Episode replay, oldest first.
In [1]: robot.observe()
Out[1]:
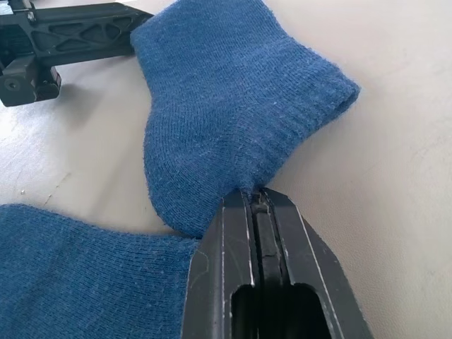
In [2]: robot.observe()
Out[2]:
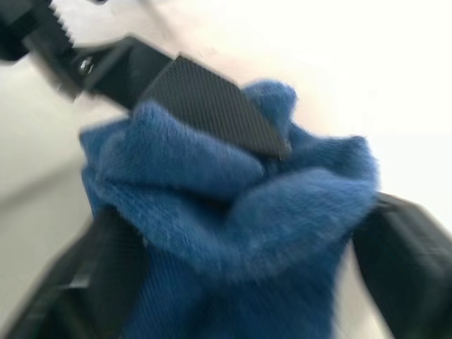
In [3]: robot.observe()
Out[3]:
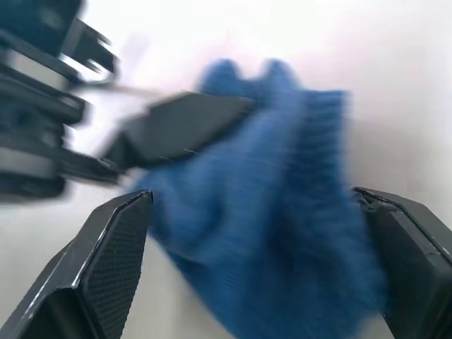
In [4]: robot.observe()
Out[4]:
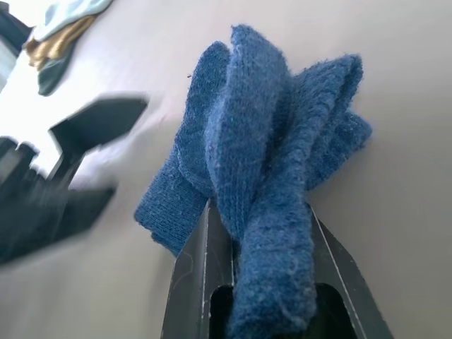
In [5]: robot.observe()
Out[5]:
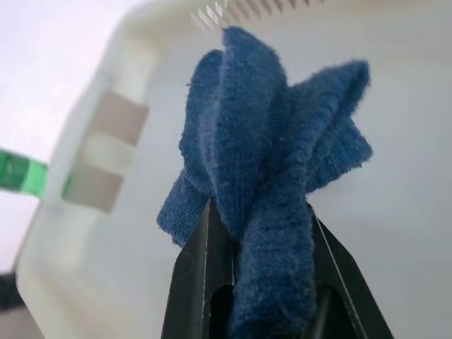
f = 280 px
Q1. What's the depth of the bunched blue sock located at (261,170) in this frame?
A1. 6.6 cm

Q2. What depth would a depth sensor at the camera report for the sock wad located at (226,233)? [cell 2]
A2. 6.5 cm

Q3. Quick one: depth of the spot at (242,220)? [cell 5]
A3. 6.5 cm

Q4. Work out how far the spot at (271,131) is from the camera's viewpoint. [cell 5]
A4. 7.0 cm

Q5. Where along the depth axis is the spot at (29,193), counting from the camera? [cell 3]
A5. 10.6 cm

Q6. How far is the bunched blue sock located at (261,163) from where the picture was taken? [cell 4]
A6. 6.6 cm

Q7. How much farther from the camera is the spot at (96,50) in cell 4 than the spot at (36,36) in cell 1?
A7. 17.6 cm

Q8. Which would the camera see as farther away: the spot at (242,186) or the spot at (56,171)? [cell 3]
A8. the spot at (56,171)

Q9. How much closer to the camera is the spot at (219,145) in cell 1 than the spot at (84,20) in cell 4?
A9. 27.5 cm

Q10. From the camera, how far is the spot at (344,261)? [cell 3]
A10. 7.6 cm

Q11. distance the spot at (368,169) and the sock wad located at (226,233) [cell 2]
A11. 4.1 cm

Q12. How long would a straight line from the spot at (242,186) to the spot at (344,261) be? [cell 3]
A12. 3.5 cm

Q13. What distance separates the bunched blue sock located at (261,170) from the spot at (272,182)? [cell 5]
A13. 0.4 cm

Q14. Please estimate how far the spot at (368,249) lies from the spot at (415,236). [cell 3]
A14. 1.4 cm

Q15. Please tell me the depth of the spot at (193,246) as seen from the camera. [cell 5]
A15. 6.4 cm

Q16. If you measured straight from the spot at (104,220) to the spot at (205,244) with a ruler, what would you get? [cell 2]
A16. 2.7 cm

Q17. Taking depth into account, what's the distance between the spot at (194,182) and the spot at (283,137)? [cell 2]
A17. 3.2 cm

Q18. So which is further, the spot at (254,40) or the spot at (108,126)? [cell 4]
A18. the spot at (108,126)

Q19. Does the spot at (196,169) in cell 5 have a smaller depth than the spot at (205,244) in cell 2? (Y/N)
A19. N

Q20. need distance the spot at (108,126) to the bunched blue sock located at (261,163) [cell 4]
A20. 15.2 cm

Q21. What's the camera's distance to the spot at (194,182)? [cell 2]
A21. 6.8 cm

